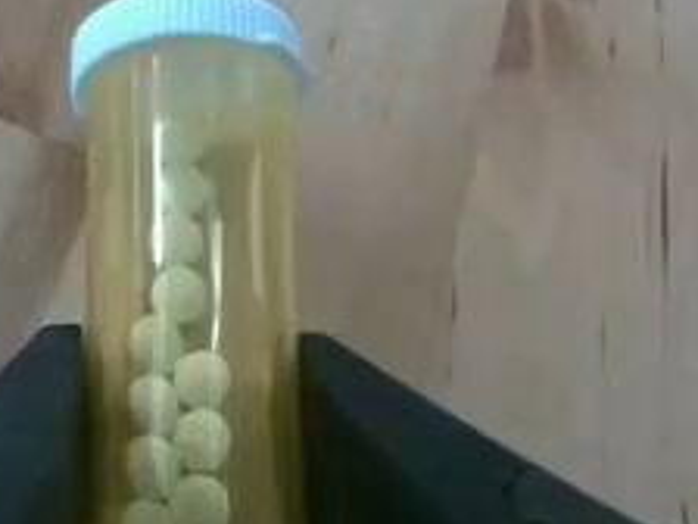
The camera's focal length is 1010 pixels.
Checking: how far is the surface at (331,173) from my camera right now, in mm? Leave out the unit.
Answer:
124
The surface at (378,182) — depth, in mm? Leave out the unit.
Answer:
126
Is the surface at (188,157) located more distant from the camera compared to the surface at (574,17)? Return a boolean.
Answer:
False
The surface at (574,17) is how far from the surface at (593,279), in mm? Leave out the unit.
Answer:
39
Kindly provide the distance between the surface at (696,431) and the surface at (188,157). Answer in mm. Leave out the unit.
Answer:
68
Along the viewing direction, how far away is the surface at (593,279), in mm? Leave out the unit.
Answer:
131
